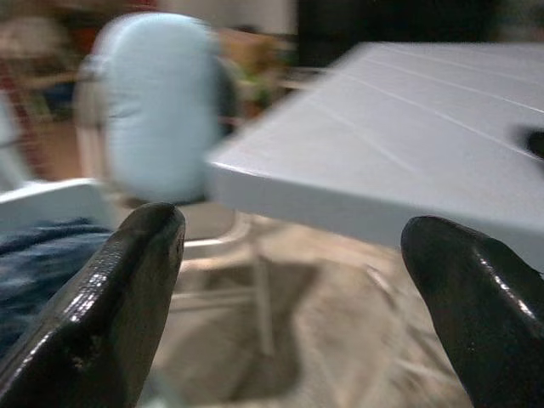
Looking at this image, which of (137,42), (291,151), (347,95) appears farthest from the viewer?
(137,42)

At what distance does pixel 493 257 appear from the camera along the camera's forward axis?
0.231ft

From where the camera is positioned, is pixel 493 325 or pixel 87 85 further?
pixel 87 85

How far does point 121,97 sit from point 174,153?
0.19 metres

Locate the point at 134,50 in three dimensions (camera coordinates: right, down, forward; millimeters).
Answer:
(-343, -374, 835)

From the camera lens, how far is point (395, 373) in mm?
883

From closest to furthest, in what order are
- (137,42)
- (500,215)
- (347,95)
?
(500,215) < (347,95) < (137,42)

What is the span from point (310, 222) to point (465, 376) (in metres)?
0.20

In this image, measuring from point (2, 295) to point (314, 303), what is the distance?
929mm

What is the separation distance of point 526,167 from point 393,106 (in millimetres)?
177

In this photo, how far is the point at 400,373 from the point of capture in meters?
0.89

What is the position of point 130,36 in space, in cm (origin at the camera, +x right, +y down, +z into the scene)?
(-35.3, -40.8, 83.4)

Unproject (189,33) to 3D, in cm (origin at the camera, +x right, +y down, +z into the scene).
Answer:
(-20.9, -41.6, 83.8)

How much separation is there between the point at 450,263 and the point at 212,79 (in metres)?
0.87

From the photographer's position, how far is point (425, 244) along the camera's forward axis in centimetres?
9.1

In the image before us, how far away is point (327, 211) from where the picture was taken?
26.3cm

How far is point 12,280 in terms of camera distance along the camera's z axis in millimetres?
269

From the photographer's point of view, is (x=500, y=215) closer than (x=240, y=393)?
Yes

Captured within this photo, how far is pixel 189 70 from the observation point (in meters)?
0.84

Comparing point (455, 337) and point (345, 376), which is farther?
point (345, 376)

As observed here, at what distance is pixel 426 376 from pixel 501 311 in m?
0.97

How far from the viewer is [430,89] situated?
49.0 cm

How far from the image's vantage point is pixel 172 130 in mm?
846
